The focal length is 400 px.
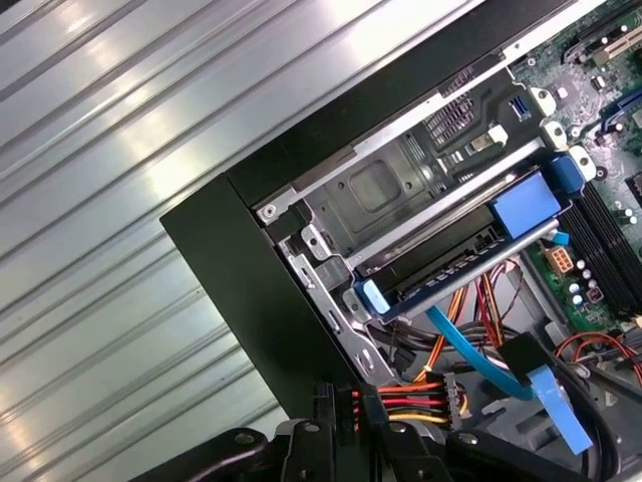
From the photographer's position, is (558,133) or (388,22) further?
(388,22)

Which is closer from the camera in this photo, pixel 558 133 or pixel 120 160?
pixel 558 133

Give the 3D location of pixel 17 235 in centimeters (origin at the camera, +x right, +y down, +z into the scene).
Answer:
(-27.7, -1.0, 35.8)

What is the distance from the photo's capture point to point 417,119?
175 millimetres

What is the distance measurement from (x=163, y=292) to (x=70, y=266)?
3.50 inches

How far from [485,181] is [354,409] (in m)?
0.12

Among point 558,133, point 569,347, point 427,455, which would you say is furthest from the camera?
point 569,347

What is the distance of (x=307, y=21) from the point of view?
34.1 centimetres

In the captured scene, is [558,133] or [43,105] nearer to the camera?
[558,133]

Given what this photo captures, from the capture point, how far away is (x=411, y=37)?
1.111 feet

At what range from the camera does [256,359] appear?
0.577 ft

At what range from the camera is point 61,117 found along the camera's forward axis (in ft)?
1.15

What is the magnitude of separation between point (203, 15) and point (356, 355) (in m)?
0.32

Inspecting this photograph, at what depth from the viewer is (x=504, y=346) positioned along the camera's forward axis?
15.1 centimetres

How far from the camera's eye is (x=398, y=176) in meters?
0.34

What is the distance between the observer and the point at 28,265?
1.179 ft

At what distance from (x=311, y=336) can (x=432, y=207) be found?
3.26 inches

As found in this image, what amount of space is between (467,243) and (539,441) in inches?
9.96

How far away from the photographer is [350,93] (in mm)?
168

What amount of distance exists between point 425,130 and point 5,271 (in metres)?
0.40

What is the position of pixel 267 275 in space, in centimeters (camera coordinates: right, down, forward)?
(-2.3, 1.3, 17.4)

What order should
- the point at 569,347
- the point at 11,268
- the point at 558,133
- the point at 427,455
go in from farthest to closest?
the point at 11,268, the point at 569,347, the point at 558,133, the point at 427,455

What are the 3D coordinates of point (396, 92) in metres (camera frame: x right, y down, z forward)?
(0.032, -0.065, 0.168)
